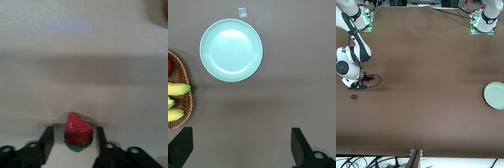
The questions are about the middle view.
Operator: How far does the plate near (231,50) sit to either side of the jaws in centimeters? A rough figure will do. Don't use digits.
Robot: left by six centimetres
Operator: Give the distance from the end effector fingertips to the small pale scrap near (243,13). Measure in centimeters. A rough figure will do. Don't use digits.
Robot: forty-four centimetres
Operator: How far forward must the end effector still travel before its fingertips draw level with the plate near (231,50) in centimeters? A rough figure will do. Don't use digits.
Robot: thirty-nine centimetres
